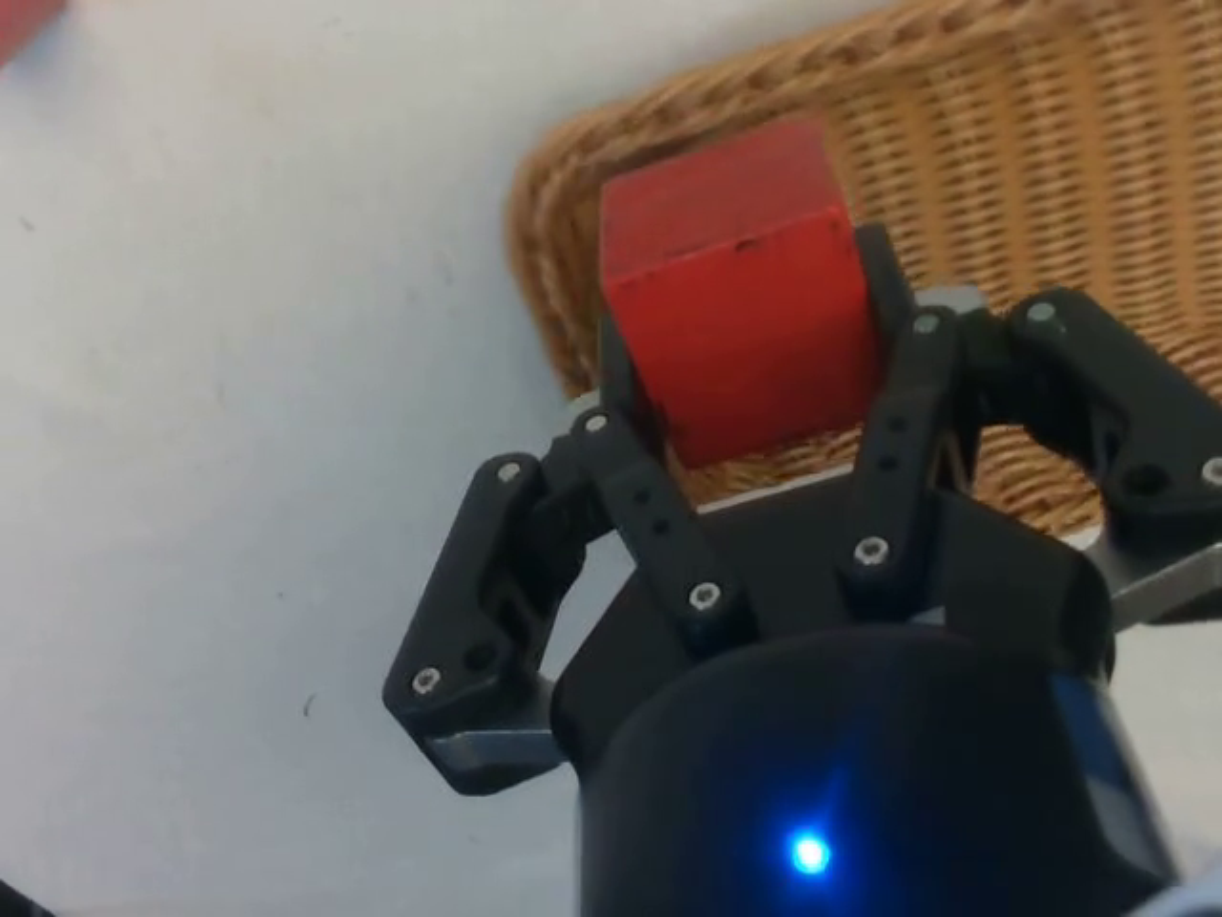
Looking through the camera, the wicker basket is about 36 centimetres away.
